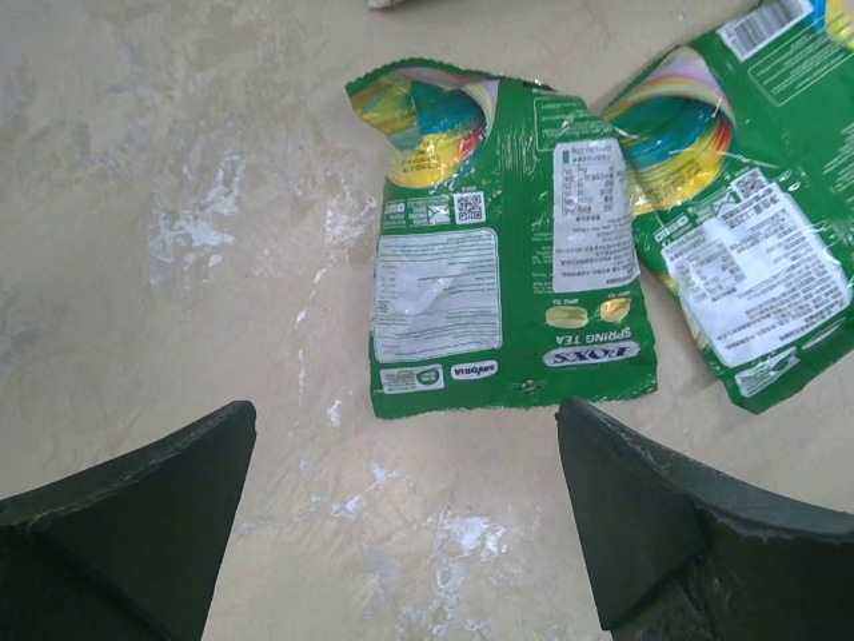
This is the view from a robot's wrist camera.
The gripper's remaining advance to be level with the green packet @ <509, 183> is 3.8 in.
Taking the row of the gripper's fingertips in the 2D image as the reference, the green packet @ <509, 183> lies above it.
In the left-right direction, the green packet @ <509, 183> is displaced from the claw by 1.5 in to the right.
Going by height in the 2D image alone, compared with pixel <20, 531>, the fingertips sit higher.
